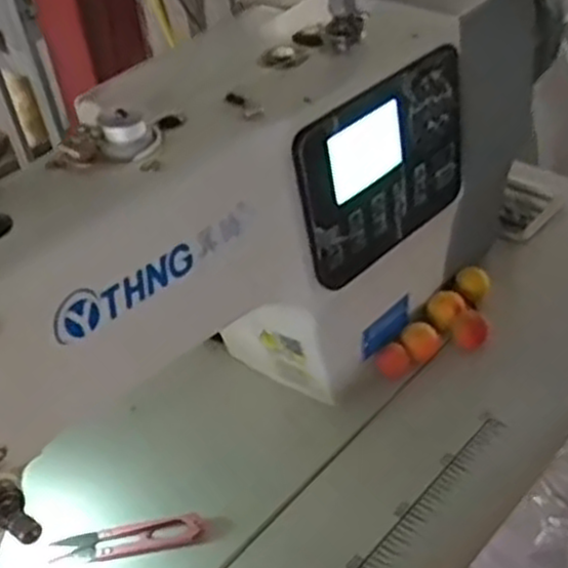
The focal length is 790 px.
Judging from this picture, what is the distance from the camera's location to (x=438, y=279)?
626 millimetres

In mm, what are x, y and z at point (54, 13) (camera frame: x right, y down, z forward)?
(-293, -336, 1112)

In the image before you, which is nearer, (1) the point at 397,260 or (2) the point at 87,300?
(2) the point at 87,300

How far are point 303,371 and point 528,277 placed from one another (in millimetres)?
239

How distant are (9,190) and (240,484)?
0.286 meters

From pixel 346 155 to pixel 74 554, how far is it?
30.4 centimetres

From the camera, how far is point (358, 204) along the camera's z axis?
0.490 meters

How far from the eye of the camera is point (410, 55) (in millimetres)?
508

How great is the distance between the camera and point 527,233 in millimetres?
700

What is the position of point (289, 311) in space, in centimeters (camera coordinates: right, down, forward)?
(0.4, 1.9, 50.9)

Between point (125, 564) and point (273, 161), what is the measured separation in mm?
258

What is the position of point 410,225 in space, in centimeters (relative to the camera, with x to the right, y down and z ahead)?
(8.3, -3.6, 52.6)

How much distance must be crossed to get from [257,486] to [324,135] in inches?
10.64

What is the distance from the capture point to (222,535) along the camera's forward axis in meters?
0.488

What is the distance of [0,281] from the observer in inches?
14.33

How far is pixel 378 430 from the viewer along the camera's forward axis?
613 mm

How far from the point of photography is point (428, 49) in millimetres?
506

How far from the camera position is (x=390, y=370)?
587 mm

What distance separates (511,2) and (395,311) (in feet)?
0.721
